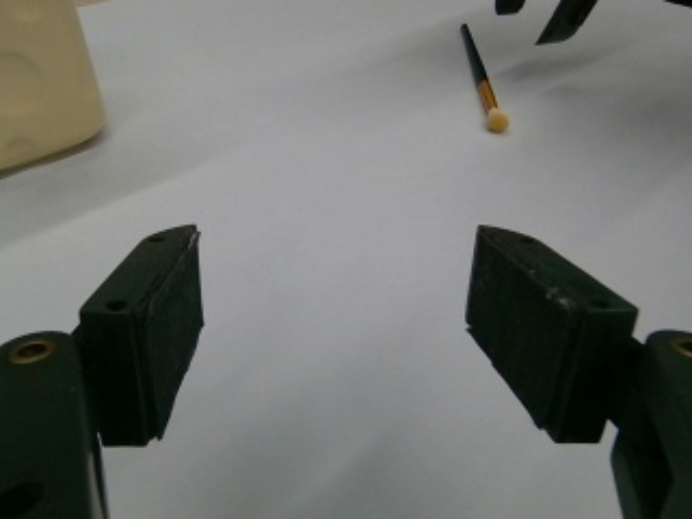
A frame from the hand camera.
Q1. How far is point <234, 46> from me, looking through this camera?
A1. 346 mm

Q2. depth from camera for point <3, 290>
A2. 176 mm

Q3. Now find how far point <234, 46> is from point <312, 468>.
A3. 310 mm

